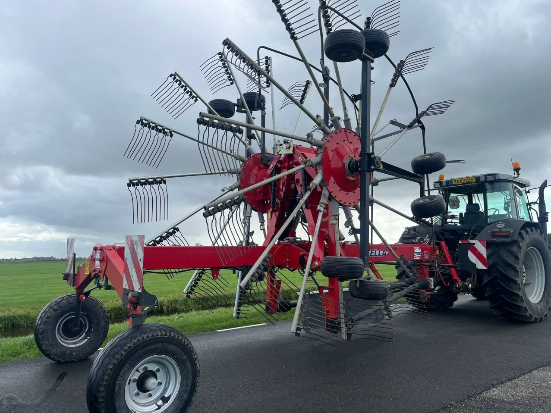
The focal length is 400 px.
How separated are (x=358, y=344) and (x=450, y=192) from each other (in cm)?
412

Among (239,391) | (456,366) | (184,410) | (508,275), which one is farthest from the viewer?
(508,275)

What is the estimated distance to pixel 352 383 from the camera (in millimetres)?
3866

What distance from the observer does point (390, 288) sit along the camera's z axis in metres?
5.25

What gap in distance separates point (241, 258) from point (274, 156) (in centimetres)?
196

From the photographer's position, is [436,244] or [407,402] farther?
[436,244]

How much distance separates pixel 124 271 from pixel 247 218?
8.50 feet

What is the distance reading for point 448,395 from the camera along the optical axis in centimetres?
354

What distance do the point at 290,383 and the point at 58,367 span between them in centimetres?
250

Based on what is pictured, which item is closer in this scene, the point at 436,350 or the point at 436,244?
the point at 436,350

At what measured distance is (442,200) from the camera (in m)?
5.49

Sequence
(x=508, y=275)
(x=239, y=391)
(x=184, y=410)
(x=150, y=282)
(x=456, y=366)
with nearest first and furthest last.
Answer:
1. (x=184, y=410)
2. (x=239, y=391)
3. (x=456, y=366)
4. (x=508, y=275)
5. (x=150, y=282)

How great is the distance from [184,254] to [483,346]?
397cm

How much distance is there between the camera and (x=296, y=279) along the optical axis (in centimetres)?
1308

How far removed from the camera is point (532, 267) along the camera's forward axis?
7041mm

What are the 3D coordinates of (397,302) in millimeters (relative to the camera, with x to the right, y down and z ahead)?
(2492, 1966, 8251)

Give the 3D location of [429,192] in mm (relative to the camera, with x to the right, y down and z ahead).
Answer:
(2248, -199, 5896)

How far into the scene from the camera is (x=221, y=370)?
13.7 ft

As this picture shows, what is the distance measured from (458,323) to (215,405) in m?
4.74

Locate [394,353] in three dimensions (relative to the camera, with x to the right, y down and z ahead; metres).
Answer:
(1.43, 1.77, 4.83)

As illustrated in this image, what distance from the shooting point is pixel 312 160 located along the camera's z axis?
459 centimetres

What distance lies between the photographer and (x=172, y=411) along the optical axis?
116 inches

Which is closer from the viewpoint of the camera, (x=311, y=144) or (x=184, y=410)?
(x=184, y=410)
